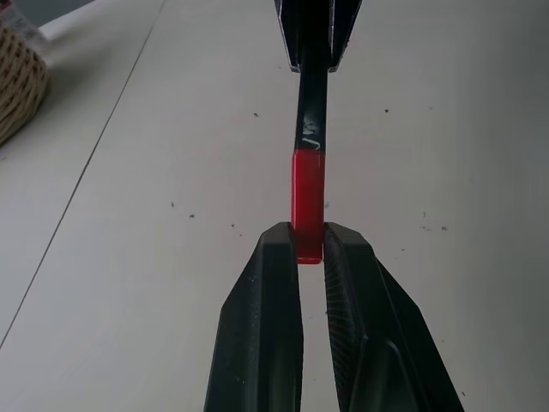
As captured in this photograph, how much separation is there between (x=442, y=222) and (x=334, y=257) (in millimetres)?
85

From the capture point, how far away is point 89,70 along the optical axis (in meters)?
0.398

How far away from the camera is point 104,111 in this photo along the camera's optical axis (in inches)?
12.79

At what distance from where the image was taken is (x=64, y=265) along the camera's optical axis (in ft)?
0.718

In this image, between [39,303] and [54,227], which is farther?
[54,227]

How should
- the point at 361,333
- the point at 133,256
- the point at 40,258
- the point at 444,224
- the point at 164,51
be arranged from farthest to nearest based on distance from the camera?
1. the point at 164,51
2. the point at 40,258
3. the point at 133,256
4. the point at 444,224
5. the point at 361,333

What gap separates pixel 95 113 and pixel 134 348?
25.4cm

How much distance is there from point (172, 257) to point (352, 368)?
14.2cm

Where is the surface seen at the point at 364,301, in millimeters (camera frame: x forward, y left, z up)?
(65, -17, -18)

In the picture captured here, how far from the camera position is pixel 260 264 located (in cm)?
7.3

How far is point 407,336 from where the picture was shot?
61mm

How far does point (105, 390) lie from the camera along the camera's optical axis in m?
0.154

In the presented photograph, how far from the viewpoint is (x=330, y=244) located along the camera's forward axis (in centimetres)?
8.5

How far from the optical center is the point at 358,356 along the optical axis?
6.1cm

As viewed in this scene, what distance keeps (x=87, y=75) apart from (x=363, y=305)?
1.439 ft

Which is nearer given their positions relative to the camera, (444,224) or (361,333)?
(361,333)

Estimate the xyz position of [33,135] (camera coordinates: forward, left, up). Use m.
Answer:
(0.351, 0.252, 0.077)

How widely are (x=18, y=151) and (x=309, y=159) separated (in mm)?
367

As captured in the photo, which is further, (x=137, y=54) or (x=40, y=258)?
(x=137, y=54)

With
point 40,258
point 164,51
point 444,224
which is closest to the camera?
point 444,224

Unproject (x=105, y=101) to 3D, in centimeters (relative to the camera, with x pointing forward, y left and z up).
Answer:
(33.5, 16.8, 10.6)

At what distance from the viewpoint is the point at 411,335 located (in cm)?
6.1

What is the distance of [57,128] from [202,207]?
0.239 meters
